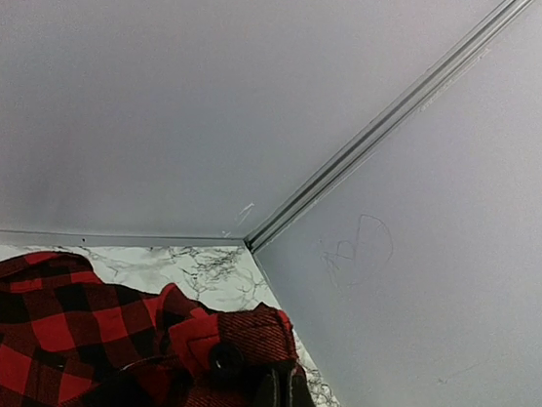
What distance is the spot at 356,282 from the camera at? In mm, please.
595 mm.
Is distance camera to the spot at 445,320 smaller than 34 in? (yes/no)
Yes.
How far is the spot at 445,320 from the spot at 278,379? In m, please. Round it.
0.52 m.
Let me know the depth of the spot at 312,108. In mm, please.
468 mm.
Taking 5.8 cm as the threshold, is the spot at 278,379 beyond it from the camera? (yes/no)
Yes.
